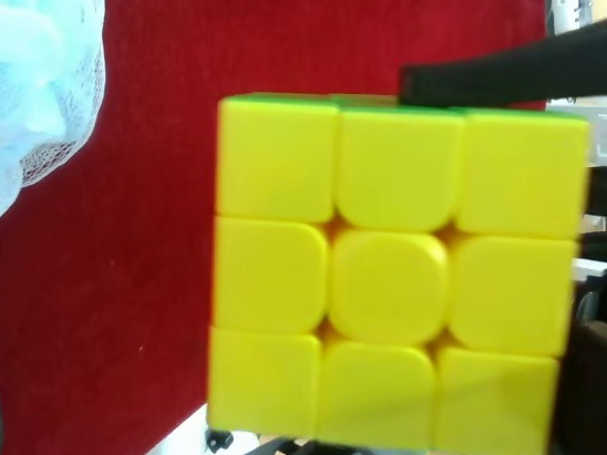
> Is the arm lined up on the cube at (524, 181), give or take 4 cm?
no
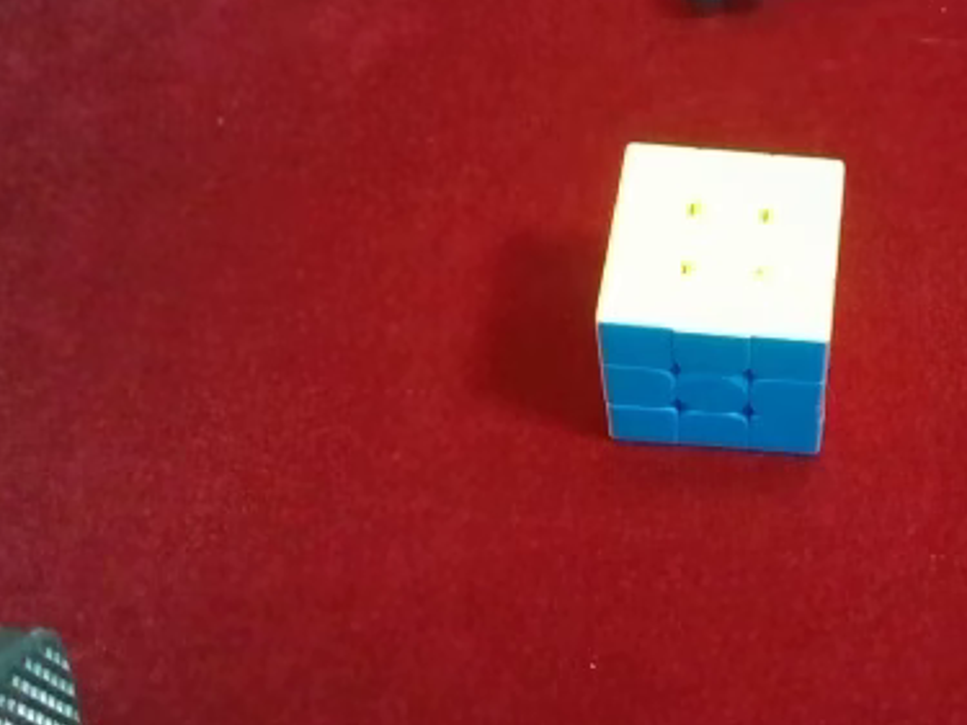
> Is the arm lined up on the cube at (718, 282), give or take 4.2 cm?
no
